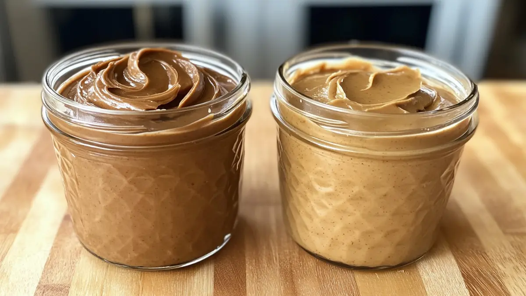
1. Give me the range from the camera to the glass jar @ (x=149, y=166).
Looks like 0.244 m.
2. Please report the distance between the lens and the spot at pixel (x=148, y=194).
It's roughly 0.249 m from the lens.
3. Q: distance between the peanut butter swirl @ (x=145, y=83) and the glass jar @ (x=149, y=166)?
Best guess: 0.029 m.
4. What's the camera's distance to the peanut butter swirl @ (x=145, y=83)?
Maybe 0.254 m.
5. Is the spot at pixel (x=152, y=73) less than 0.2 m from the camera? Write 1 for yes and 0 for no.
0
6. How much extra depth does the spot at pixel (x=337, y=55) have over the spot at pixel (x=101, y=223)?
Around 0.044 m, I think.
